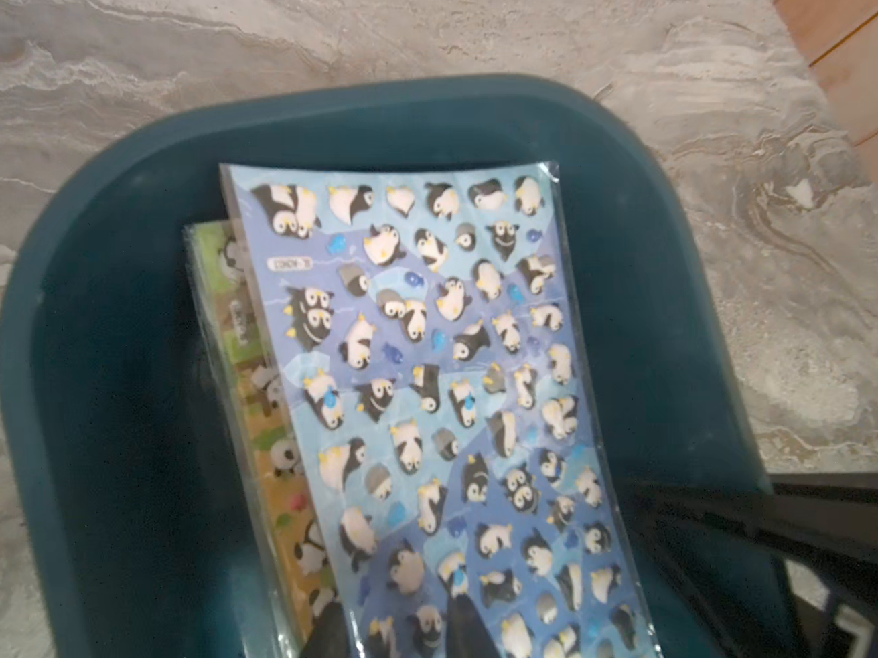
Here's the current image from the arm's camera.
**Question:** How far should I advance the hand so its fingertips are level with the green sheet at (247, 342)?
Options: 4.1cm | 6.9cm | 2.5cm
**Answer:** 4.1cm

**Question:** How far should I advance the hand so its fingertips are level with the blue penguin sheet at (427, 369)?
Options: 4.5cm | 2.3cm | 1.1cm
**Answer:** 4.5cm

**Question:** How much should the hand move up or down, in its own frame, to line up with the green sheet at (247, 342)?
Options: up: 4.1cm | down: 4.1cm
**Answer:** up: 4.1cm

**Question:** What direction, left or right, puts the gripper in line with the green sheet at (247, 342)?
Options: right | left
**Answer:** left

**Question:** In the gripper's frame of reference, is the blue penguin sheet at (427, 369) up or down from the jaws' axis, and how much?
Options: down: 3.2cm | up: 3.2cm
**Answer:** up: 3.2cm

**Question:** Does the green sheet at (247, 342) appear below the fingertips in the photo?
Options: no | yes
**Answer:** no

